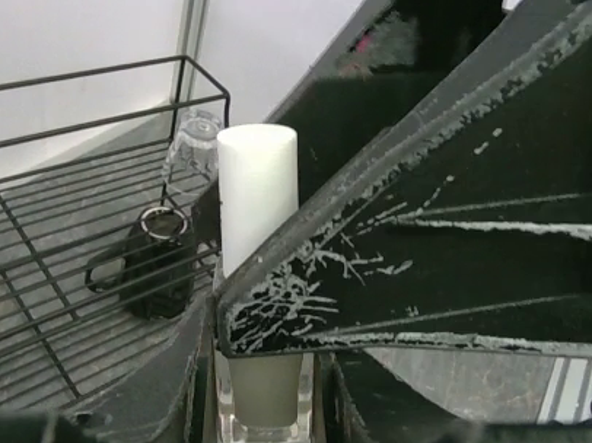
Prompt: Which is at a greater distance from the camera, pixel x=72, y=31 or pixel x=556, y=198?
Response: pixel x=72, y=31

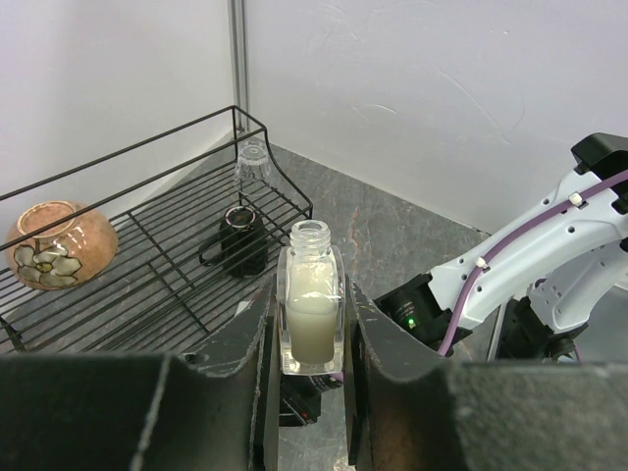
Prompt: Which is at a greater distance from the camera, pixel x=13, y=119 or pixel x=614, y=123?
Response: pixel x=614, y=123

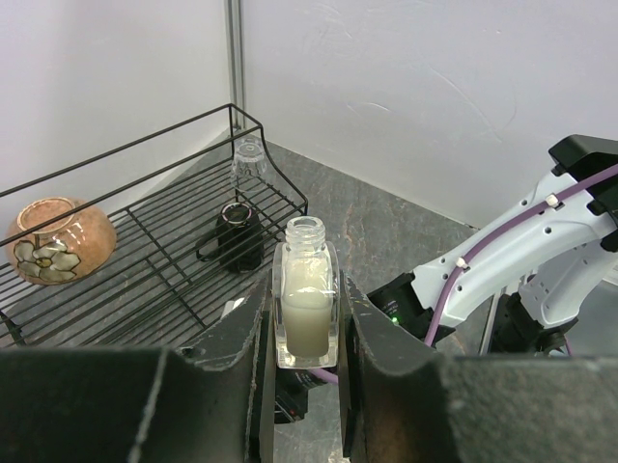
Prompt: Which is at a greater distance from the camera, pixel x=349, y=64 or pixel x=530, y=30?
Response: pixel x=349, y=64

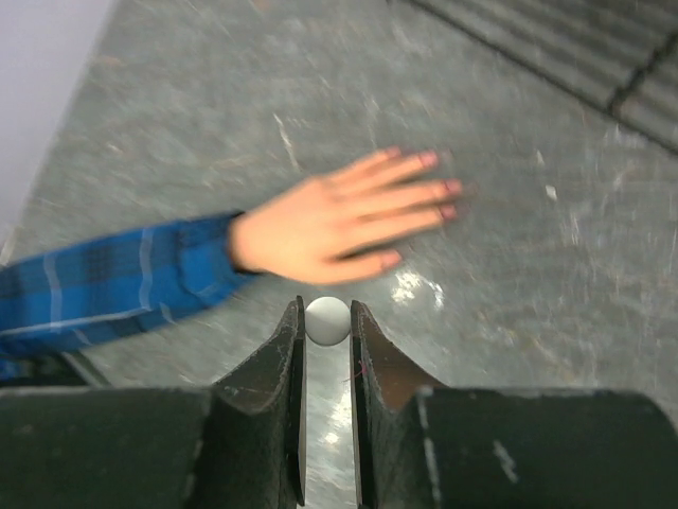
Prompt: Which is at a greater distance from the camera, pixel x=368, y=125 or pixel x=123, y=381?
Response: pixel x=123, y=381

